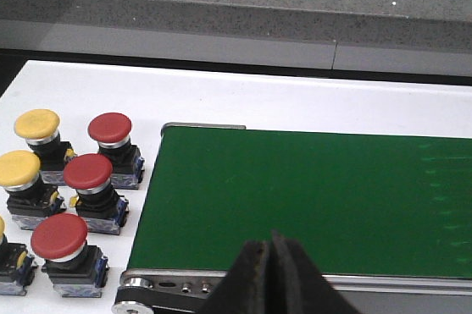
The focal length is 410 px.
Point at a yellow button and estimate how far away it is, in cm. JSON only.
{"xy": [38, 123], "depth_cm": 37.2}
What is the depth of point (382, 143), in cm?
38.7
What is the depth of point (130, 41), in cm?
54.2
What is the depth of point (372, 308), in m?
0.351
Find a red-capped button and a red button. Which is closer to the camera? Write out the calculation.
Red-capped button: at (109, 127), depth ≈ 37.4 cm
Red button: at (89, 171), depth ≈ 33.8 cm
Compare the depths: 33.8 < 37.4
Closer: red button
